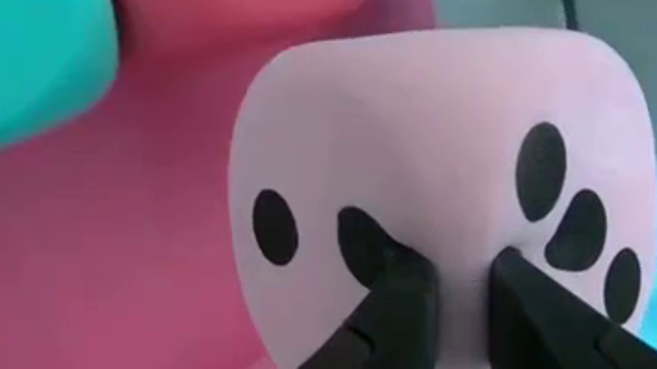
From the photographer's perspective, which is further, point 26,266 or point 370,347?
point 26,266

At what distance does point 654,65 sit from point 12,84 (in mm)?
2272

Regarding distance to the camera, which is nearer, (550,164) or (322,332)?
(550,164)

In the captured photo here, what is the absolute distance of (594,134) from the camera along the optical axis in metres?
0.110

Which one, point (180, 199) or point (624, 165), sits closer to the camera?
point (624, 165)

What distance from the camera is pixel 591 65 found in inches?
4.24

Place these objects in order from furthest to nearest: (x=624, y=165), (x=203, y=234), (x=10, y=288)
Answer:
(x=203, y=234) > (x=10, y=288) > (x=624, y=165)

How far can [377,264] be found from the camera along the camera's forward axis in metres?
0.105

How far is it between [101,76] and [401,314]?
0.091 metres

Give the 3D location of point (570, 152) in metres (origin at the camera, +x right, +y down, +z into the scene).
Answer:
(0.044, -0.006, 0.106)

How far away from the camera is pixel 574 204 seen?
0.109 meters

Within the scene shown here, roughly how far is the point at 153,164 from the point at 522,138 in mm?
150

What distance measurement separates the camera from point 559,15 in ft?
5.456

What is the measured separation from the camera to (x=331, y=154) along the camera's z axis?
109 mm

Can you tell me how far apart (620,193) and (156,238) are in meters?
0.161

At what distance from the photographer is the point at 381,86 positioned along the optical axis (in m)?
0.101

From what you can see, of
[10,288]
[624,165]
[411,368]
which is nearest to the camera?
[411,368]

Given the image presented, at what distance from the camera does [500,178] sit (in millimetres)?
94

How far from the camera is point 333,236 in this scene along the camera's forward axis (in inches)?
4.42

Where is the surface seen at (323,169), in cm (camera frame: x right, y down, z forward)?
(-0.1, -0.3, 11.1)

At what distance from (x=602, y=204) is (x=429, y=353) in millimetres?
58

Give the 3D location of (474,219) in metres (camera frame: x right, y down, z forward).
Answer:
(0.023, 0.005, 0.092)

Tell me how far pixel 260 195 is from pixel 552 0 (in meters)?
1.721
